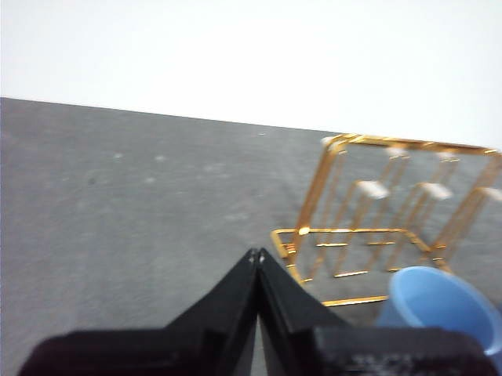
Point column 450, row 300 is 86 mm above the table.
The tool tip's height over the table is 200 mm.
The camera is 290 mm above the table.
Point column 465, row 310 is 88 mm above the table.
